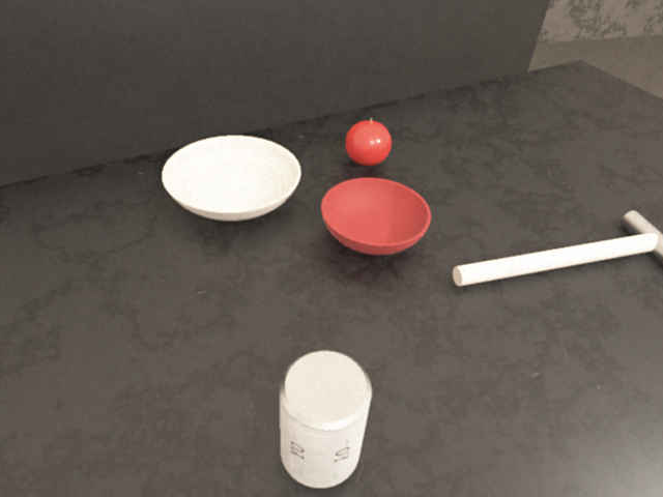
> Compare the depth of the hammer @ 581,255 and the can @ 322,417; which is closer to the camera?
can
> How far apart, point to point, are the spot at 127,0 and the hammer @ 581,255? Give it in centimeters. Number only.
79.1
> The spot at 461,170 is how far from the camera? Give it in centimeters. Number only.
87.0
